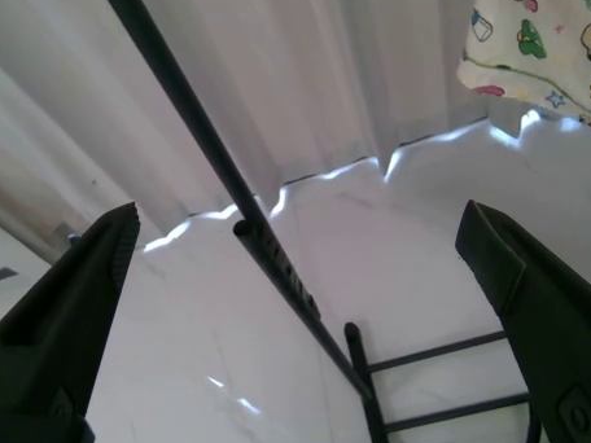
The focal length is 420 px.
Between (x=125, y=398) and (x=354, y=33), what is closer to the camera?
(x=354, y=33)

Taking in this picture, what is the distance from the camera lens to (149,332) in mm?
1294

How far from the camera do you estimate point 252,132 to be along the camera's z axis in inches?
46.27

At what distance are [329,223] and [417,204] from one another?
26.7 centimetres

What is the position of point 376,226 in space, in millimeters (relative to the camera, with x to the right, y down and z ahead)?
(236, 15, 1281)

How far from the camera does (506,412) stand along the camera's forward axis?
0.923m

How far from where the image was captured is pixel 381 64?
1105 millimetres

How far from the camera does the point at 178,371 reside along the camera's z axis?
1190 millimetres

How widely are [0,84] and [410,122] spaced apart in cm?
110.4

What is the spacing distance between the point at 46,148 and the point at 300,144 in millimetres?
724

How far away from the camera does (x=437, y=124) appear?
4.317ft

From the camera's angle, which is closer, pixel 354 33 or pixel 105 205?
pixel 354 33

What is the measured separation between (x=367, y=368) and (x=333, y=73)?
73.7 cm

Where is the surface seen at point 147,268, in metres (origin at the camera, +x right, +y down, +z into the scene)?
(-0.525, 0.168, 1.451)

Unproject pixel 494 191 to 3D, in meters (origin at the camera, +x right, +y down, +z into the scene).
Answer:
(0.560, -0.085, 1.241)

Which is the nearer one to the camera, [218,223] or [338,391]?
[338,391]

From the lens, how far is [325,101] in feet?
3.763

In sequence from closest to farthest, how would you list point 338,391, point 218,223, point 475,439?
point 475,439 → point 338,391 → point 218,223

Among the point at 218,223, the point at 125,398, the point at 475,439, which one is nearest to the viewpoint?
the point at 475,439

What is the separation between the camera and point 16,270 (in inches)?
55.80

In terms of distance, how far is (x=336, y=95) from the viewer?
113.6 cm

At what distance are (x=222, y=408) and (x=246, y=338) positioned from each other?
0.195 m

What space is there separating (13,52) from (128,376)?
36.16 inches
